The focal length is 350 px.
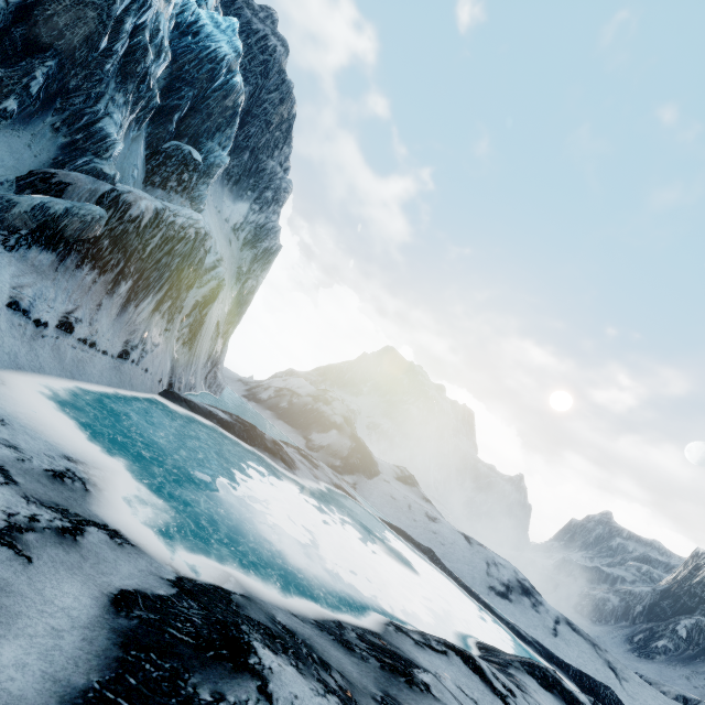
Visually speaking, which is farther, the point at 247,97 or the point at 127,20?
the point at 247,97

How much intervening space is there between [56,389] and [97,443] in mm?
2087

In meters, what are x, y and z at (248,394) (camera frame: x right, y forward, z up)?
(-10.98, 37.19, -4.47)

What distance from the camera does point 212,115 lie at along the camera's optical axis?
44.9 feet

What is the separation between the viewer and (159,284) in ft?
38.8

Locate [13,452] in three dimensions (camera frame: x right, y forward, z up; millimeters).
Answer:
(-4350, 4527, -1280)

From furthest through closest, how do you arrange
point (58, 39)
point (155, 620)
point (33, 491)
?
point (58, 39) → point (33, 491) → point (155, 620)

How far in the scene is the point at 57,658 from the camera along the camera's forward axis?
258 centimetres

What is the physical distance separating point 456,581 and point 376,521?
577cm

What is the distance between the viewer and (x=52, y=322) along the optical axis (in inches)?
328

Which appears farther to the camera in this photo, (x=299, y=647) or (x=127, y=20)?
(x=127, y=20)

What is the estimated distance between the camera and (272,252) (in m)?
27.0

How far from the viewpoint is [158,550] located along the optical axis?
514 cm

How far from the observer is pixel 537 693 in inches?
384

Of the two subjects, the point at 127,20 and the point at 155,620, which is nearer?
the point at 155,620

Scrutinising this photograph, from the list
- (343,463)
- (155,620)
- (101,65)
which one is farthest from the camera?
(343,463)

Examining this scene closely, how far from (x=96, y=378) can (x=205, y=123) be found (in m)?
10.4

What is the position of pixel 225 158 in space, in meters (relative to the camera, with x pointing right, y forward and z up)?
(-5.29, 14.66, 8.09)

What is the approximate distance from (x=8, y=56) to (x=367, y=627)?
14741 mm

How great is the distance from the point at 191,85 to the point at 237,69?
249 cm

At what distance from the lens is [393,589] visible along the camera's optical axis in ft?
40.8

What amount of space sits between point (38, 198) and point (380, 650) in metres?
11.7

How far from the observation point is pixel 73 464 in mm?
5465
